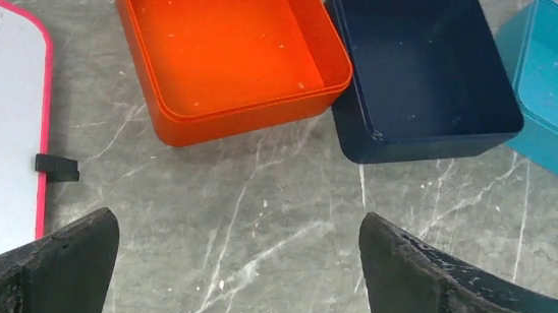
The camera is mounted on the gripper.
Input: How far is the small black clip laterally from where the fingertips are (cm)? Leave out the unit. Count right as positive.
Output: -14.4
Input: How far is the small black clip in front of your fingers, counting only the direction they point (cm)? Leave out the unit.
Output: 12.3
